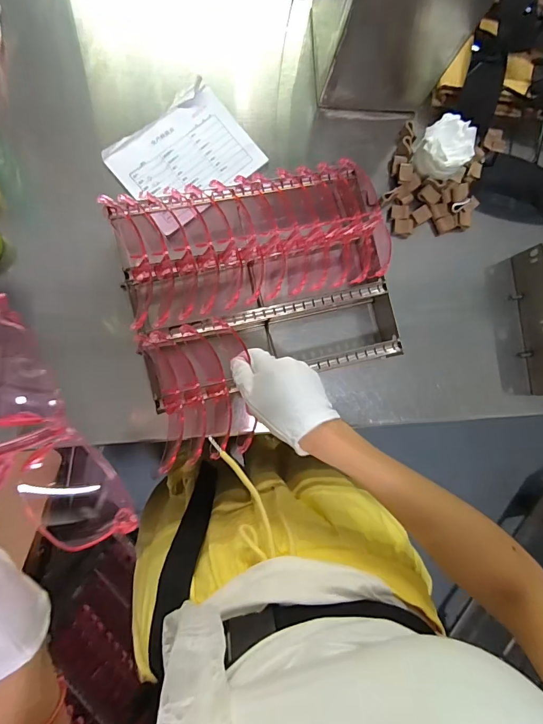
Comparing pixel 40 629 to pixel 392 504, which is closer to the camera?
pixel 40 629

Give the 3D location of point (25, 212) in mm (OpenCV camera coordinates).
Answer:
(-366, -223, 586)

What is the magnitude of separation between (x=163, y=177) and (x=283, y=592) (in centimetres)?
50.3

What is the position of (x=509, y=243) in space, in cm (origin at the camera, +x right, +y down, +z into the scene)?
(38.0, -18.8, 60.9)

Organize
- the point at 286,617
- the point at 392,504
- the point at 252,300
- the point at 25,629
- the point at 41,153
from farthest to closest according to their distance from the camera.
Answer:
1. the point at 41,153
2. the point at 252,300
3. the point at 392,504
4. the point at 286,617
5. the point at 25,629

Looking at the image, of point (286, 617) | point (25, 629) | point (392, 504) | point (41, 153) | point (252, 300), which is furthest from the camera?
point (41, 153)

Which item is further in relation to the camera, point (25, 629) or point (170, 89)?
point (170, 89)

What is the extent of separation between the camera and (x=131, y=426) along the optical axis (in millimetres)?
733

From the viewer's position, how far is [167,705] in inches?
7.45

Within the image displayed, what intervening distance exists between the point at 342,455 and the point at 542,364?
378mm

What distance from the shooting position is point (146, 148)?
0.514m

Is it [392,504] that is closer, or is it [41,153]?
[392,504]

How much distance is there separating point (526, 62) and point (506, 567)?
0.678m

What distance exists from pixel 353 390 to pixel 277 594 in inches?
11.16

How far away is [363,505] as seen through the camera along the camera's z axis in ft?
1.469

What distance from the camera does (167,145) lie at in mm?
519

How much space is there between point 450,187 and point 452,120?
0.273ft

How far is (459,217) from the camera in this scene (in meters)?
0.555

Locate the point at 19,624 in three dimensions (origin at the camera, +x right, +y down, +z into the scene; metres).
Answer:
(-0.132, 0.138, 0.204)

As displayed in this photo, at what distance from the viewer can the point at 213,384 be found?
0.445 m

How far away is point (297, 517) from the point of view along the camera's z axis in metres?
0.402

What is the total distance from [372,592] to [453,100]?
0.651 m

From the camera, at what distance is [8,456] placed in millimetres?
191
